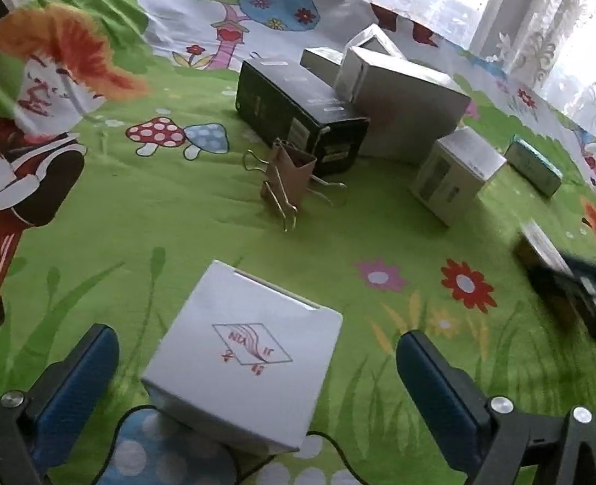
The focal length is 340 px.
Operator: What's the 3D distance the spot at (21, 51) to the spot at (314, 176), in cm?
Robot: It comes to 20.9 cm.
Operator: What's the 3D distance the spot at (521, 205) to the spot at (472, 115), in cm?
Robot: It comes to 14.5 cm.
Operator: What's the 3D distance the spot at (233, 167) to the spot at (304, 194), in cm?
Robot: It comes to 4.5 cm.
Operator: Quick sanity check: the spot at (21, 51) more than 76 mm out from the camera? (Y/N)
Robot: Y
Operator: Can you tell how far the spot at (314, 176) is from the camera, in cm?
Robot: Estimated at 19.0 cm.
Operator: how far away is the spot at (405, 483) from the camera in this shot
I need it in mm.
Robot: 101 mm.
